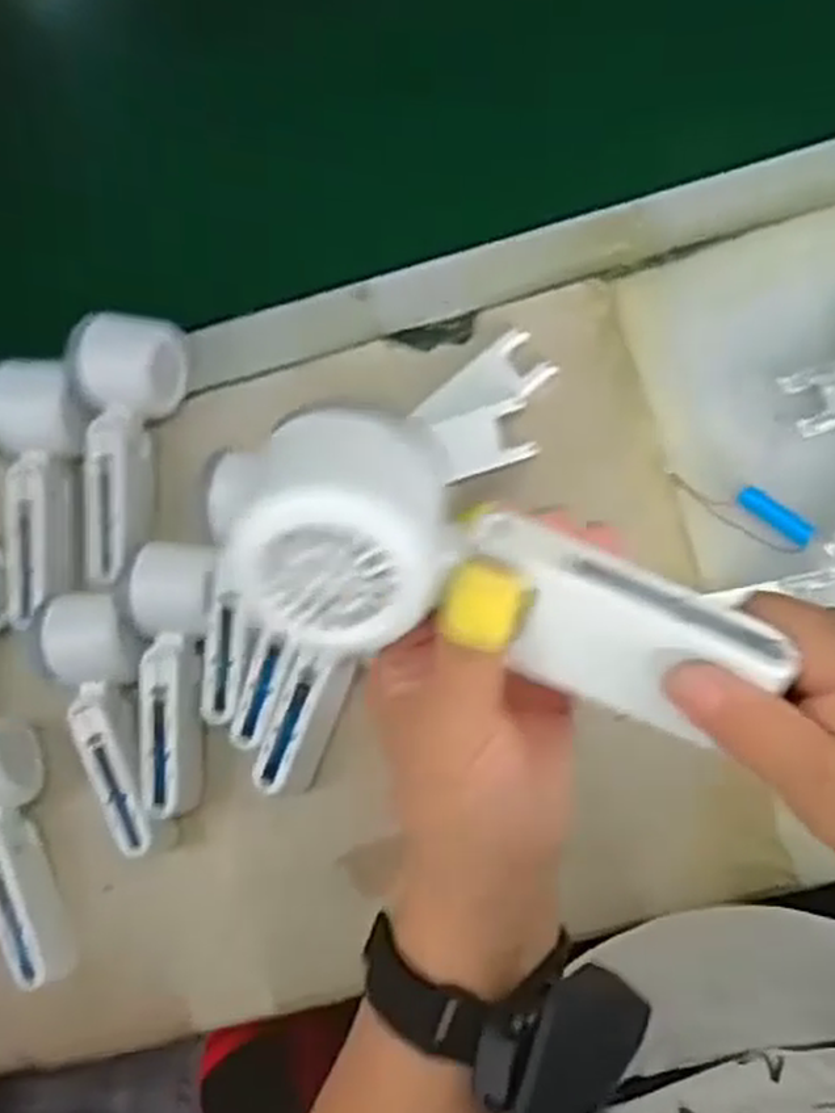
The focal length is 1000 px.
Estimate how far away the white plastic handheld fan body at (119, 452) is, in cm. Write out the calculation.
Opposite edges: (113, 313), (113, 589)
Physical size ≈ 17.9 cm
Size in pixels = 589 - 313 = 276 px
Distance = focal length · physical size / size in pixels = 1000 · 17.9 / 276 = 64.9 cm
